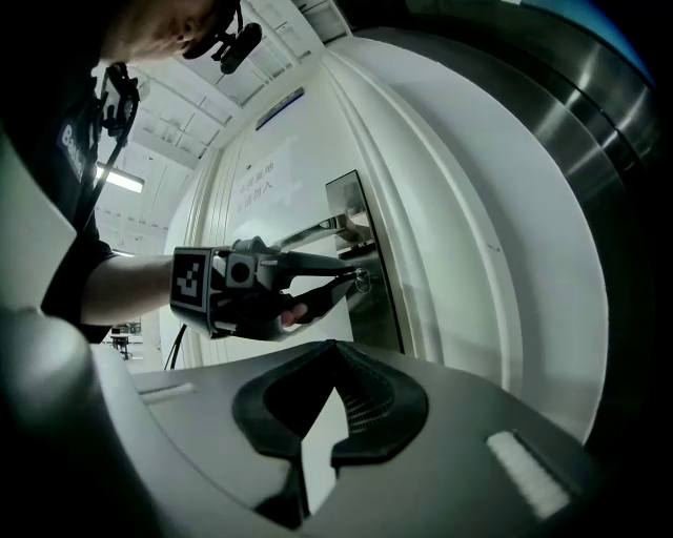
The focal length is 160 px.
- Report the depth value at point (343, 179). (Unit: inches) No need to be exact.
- approximately 11 in
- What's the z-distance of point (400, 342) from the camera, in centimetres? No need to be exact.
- approximately 19 cm
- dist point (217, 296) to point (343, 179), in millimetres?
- approximately 281 mm
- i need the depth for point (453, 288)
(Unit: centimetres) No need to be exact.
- approximately 14 cm
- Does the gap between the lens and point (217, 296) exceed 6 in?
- nope
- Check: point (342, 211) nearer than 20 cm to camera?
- nope
